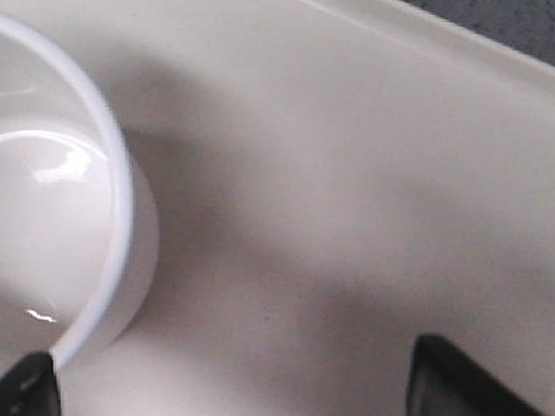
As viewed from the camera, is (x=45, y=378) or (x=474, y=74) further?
(x=474, y=74)

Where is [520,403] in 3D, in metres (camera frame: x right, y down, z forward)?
(0.030, 0.024, 0.094)

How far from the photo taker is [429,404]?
0.345 feet

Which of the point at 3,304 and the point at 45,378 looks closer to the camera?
the point at 45,378

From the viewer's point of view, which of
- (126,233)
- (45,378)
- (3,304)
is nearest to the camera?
(45,378)

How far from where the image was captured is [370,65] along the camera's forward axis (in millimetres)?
255

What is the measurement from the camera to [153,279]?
9.41 inches

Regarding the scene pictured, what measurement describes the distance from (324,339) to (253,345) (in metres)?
0.02

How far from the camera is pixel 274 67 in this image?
25.4cm

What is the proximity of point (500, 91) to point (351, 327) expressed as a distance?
0.10 m

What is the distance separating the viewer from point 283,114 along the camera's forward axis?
0.826 feet

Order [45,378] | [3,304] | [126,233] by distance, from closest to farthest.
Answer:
[45,378]
[126,233]
[3,304]

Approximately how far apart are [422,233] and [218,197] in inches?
2.75

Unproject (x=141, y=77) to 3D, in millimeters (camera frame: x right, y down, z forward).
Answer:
(-48, -45, 251)

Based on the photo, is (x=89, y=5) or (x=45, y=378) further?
(x=89, y=5)

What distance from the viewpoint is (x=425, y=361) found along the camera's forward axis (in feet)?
0.35

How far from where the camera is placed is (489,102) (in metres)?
0.26

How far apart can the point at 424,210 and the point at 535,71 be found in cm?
5.8

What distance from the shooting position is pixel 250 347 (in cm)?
24.1

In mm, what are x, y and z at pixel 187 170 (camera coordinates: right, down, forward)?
(-31, -13, 248)

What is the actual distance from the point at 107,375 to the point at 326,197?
94 mm

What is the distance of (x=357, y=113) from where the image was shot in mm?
253

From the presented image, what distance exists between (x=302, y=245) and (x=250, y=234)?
18 millimetres
